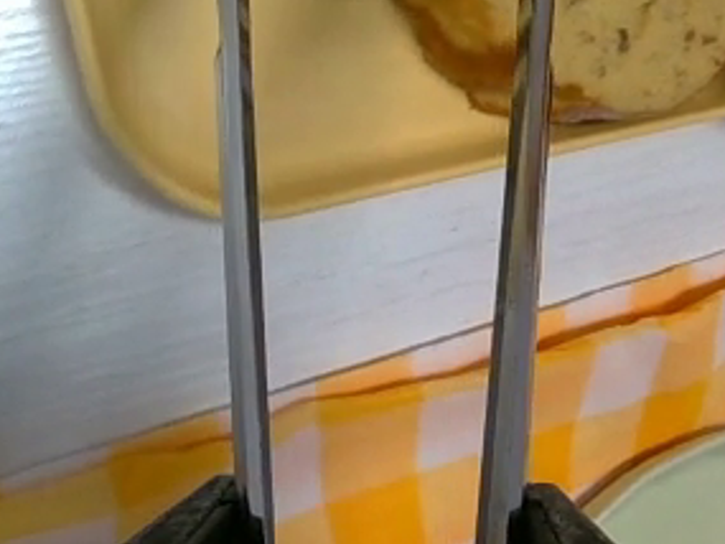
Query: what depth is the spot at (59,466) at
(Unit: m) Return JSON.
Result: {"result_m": 0.21}
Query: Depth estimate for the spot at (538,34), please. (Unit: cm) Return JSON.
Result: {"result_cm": 16}
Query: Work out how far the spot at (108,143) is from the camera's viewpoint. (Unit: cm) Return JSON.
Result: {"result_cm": 21}
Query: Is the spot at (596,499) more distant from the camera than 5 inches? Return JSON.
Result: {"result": true}
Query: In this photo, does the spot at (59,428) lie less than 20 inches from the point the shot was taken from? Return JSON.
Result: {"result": true}
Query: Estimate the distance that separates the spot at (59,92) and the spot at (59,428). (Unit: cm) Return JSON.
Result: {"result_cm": 7}
